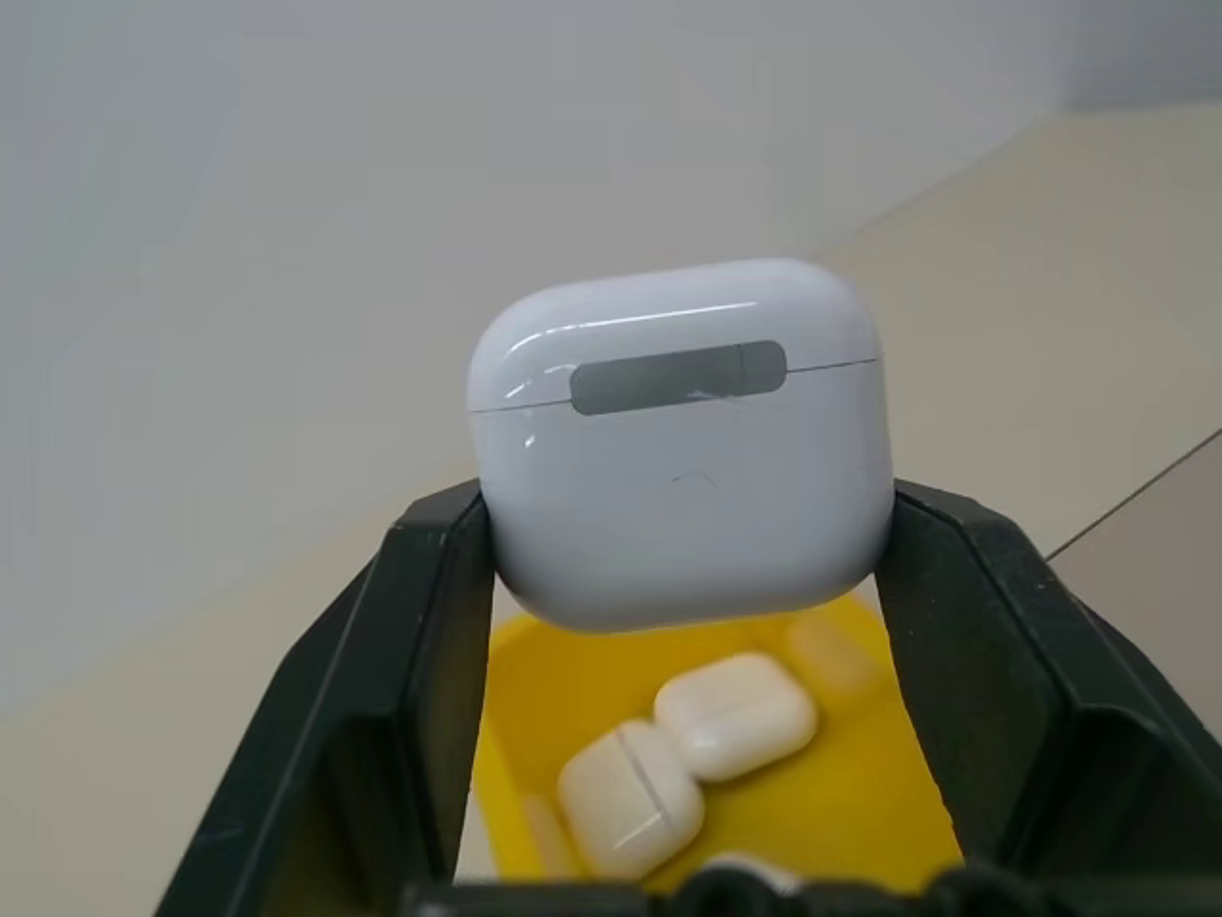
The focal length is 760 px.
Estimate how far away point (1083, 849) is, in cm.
6.3
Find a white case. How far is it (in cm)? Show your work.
Position in the image: (707, 478)
Opposite edges: (480, 470), (885, 420)
Size in pixels = √((885 − 480)² + (470 − 420)²) = 408 px
True size ≈ 4.7 cm
Depth = focal length × true size / size in pixels = 760 × 4.7 / 408 = 8.8 cm
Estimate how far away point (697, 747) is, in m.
0.24
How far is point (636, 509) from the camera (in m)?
0.09
